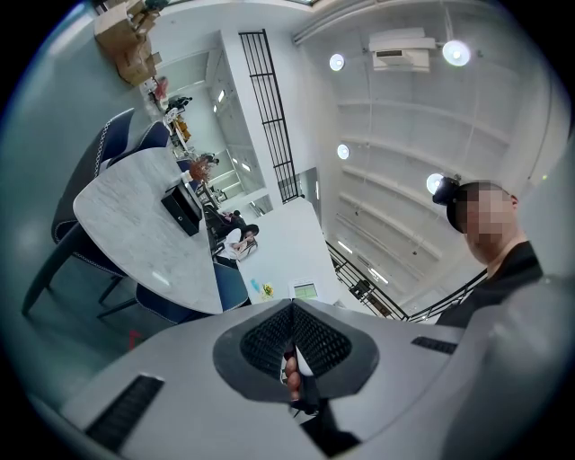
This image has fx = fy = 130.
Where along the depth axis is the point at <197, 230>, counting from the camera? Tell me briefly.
The camera is 0.62 meters from the point at <197, 230>.
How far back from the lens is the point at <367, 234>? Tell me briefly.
6.02 meters.
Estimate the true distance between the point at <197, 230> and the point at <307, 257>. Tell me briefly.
It's about 3.18 meters.
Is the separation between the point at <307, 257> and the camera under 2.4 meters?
nope
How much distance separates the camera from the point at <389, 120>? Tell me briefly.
It's 2.82 meters away.
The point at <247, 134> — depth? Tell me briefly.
Maybe 3.50 meters.
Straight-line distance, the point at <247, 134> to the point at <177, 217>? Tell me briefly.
Just about 4.21 meters.
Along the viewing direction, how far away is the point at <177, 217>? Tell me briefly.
Its depth is about 0.53 meters.
